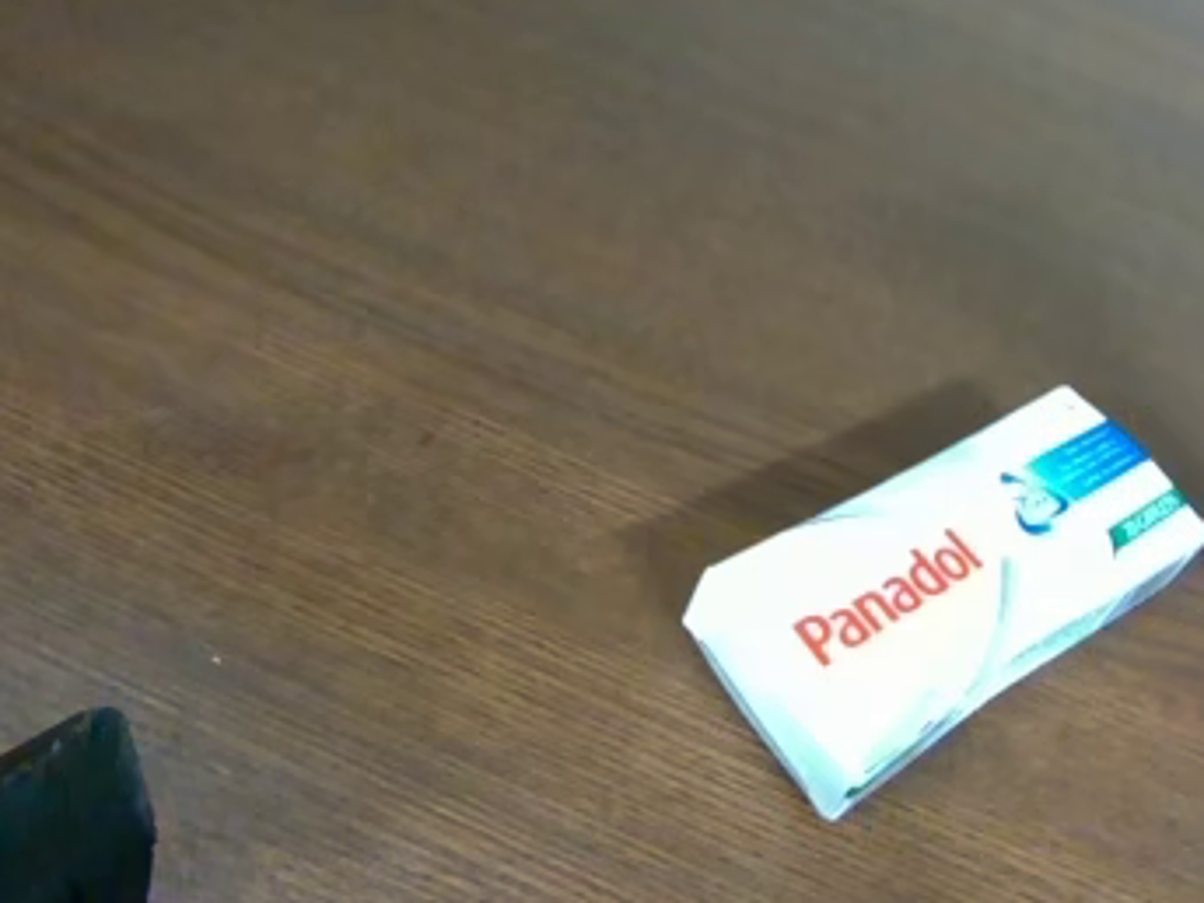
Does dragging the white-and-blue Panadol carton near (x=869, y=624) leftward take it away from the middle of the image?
no

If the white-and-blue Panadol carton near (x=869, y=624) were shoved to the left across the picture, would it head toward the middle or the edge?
the middle

